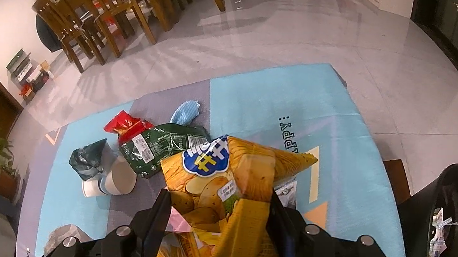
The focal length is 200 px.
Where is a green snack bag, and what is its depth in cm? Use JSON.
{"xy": [157, 143], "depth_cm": 24.3}
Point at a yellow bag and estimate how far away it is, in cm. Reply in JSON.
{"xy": [221, 182], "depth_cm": 10.3}
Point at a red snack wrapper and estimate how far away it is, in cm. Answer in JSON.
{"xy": [123, 124], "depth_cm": 30.2}
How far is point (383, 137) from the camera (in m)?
0.518
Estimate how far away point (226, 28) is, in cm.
113.2
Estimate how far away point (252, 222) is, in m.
0.084
